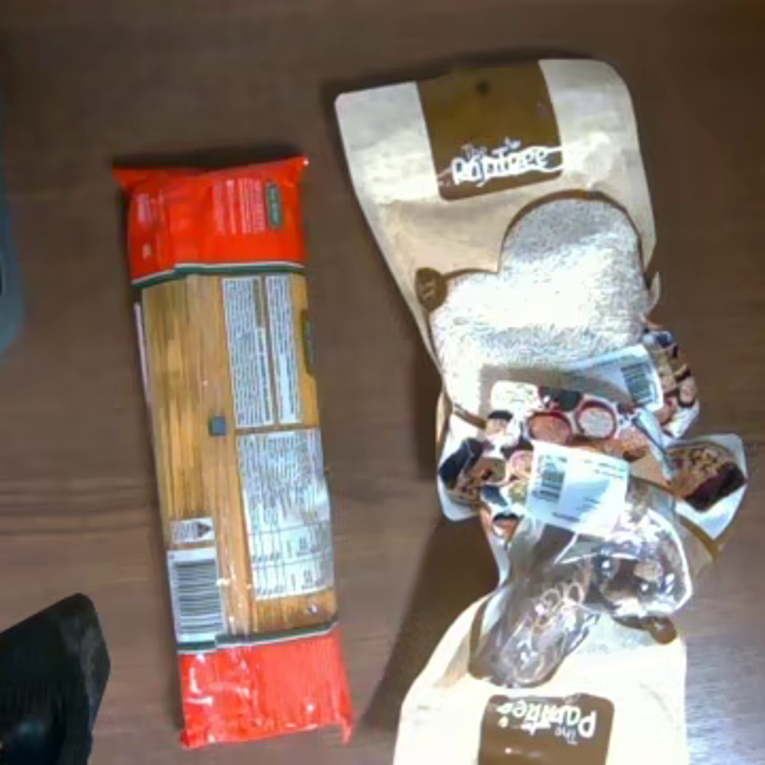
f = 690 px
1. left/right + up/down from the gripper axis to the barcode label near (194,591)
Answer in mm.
Left 122 mm, then down 158 mm.
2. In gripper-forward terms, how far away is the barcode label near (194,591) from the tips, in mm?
185 mm.
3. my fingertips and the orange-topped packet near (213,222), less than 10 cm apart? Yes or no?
No.
